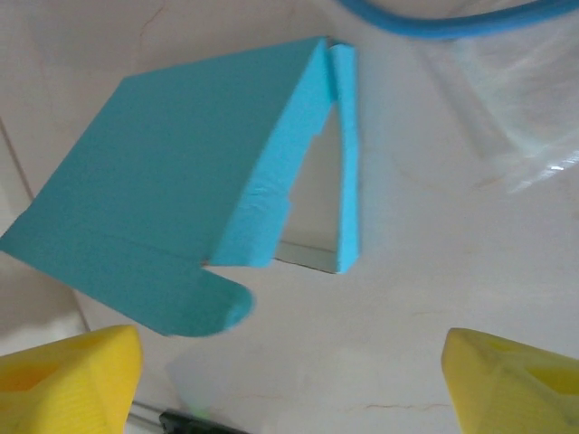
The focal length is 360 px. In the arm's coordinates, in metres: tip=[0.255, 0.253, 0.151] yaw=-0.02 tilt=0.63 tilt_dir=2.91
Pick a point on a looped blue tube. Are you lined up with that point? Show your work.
Looped blue tube: pixel (519, 17)
Where the gripper would land, going straight down: (435, 210)
Offset right in the image ~ 0.024 m
Offset up in the image ~ 0.094 m
Image right, in the arm's axes = (cos(yaw), sin(yaw)) = (cos(-0.02), sin(-0.02)) = (1.000, -0.020)
Image up, in the arm's axes = (-sin(yaw), cos(yaw)) = (0.020, 1.000)
Move = offset right * image right + offset up * image up = 0.024 * (1.000, -0.020) + 0.094 * (0.020, 1.000) = (0.026, 0.094) m
Goal = tip + move = (0.255, 0.253) + (0.026, 0.094) = (0.281, 0.347) m
Distance to move = sqrt(0.026**2 + 0.094**2) = 0.098 m
Lined up (within 0.02 m)? 0.098 >= 0.02, so no
